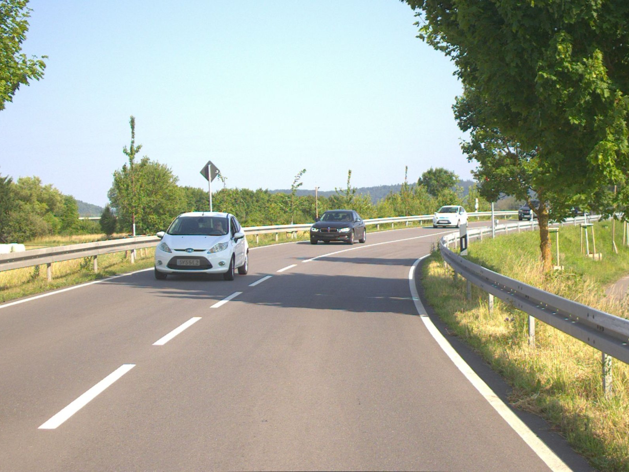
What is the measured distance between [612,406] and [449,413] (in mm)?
1248

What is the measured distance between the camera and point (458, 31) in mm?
22703

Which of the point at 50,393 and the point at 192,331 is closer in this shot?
the point at 50,393

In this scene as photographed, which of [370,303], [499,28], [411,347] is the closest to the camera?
[411,347]

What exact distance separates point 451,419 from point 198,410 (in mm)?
1950

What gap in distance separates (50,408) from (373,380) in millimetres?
3175

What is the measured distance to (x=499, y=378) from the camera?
41.4 feet

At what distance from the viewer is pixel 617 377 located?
10377 mm

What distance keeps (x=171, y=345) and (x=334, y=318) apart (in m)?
4.33

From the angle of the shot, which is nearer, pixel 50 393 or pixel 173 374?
pixel 50 393

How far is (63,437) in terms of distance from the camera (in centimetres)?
919

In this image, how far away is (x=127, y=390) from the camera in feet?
37.2

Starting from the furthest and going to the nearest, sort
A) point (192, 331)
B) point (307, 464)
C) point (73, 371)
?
point (192, 331)
point (73, 371)
point (307, 464)

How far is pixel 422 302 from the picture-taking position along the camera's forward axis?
2288cm

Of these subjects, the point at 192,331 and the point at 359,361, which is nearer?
the point at 359,361

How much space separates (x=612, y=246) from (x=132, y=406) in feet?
201

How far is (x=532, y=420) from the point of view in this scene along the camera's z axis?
1009cm

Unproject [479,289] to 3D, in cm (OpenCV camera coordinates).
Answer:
(276, 89, 2253)

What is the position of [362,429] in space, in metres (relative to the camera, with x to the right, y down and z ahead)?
(0.34, 1.37, 9.61)

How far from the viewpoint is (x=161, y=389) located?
455 inches

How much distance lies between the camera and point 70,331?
666 inches

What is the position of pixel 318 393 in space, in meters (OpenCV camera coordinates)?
(0.04, 1.32, 11.39)

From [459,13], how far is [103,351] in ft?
36.1
